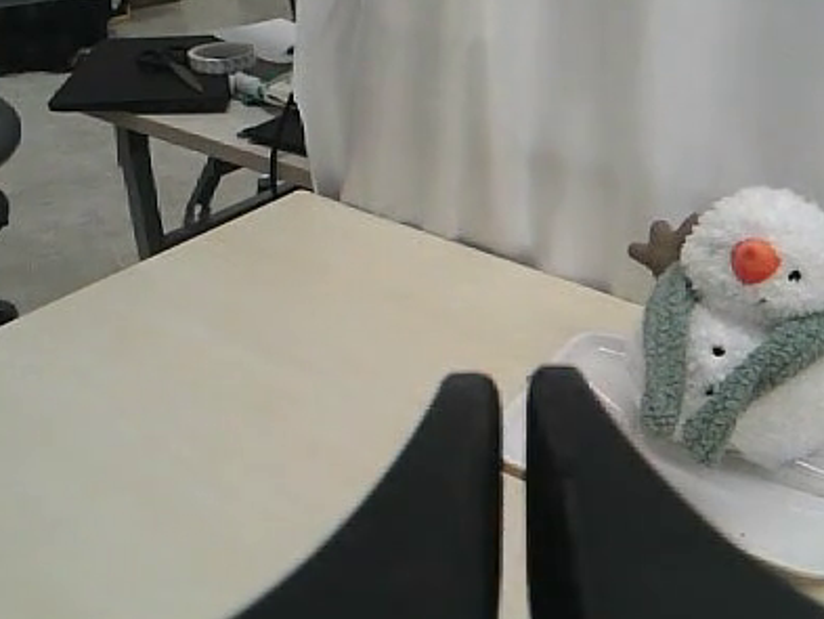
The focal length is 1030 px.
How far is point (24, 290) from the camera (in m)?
2.22
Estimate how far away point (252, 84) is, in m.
1.32
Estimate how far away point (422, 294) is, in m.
0.96
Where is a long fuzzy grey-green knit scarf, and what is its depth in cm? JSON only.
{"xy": [799, 340], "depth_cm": 67.7}
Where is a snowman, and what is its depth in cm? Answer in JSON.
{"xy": [734, 359], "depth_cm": 69.6}
